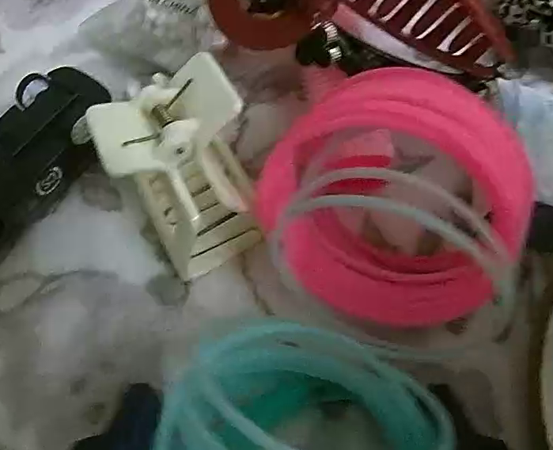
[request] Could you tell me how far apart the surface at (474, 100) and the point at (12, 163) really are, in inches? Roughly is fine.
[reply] Straight line: 5 in.
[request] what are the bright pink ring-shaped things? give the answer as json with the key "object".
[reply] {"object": "bangles"}
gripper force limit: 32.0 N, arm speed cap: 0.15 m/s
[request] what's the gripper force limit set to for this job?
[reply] the gripper force limit is 32.0 N.
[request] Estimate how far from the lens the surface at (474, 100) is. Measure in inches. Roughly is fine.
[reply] Close to 4 in.
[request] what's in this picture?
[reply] a cream hair claw clip, loops of pink and teal bangles, a black object and some other accessories are lying on a marbled surface.
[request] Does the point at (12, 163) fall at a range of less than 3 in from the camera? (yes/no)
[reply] no
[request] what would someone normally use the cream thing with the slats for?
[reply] it's a claw clip, used for holding hair in place.
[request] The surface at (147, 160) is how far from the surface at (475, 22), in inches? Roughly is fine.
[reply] My estimate is 4 in.
